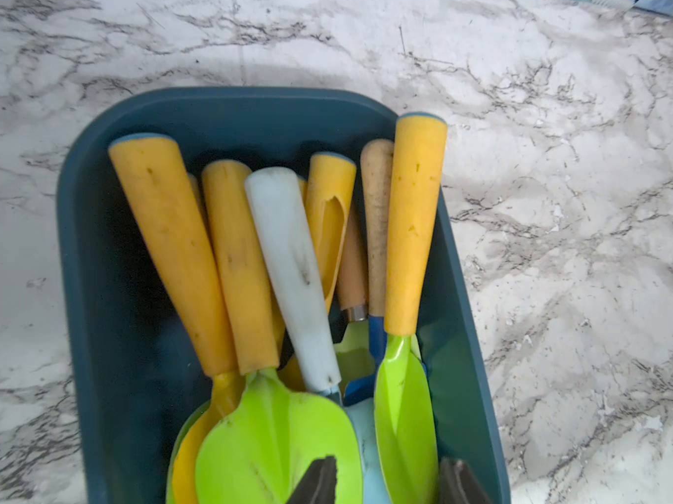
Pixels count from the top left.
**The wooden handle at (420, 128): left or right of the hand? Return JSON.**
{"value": "right"}

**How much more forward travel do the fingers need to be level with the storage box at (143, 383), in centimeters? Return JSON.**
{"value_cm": 5.6}

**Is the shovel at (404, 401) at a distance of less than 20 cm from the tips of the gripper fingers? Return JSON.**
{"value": true}

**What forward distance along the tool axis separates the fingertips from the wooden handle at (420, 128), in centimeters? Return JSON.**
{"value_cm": 10.5}

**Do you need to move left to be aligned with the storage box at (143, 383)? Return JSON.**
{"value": true}

